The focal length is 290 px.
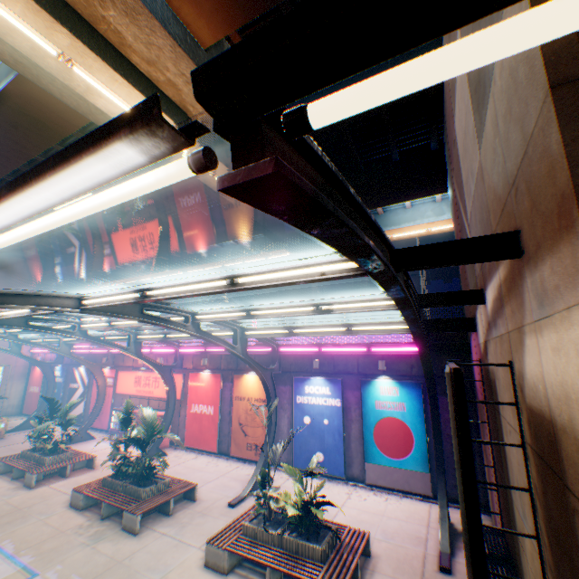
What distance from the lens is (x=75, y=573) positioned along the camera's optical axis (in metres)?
7.67

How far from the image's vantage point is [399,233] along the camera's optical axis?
1989 centimetres

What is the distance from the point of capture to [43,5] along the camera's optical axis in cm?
583

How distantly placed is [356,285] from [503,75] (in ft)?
71.4

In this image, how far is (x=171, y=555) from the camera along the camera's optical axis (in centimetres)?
834

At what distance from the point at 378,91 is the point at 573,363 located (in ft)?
8.37

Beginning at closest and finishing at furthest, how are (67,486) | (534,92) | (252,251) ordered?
(534,92) → (67,486) → (252,251)

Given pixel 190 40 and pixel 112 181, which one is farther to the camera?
pixel 190 40

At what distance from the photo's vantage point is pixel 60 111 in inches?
396

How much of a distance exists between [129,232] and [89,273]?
15.7 meters

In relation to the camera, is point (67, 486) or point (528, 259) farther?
point (67, 486)

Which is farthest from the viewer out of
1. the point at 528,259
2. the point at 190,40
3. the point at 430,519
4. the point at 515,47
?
the point at 430,519

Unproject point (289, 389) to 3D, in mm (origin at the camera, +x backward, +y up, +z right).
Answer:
(-15383, -5312, -24)

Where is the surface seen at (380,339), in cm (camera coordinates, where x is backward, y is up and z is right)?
(-1374, -238, 432)

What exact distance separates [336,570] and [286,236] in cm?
1402

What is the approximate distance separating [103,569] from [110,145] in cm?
1132

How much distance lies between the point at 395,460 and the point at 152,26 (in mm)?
16379

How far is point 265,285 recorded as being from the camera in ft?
15.1

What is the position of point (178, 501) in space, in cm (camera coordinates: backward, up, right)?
(-1143, -838, -438)

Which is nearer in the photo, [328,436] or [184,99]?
[184,99]

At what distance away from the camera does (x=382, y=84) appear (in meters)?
0.84

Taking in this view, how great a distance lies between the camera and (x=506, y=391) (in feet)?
16.1

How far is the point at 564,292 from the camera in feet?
7.18
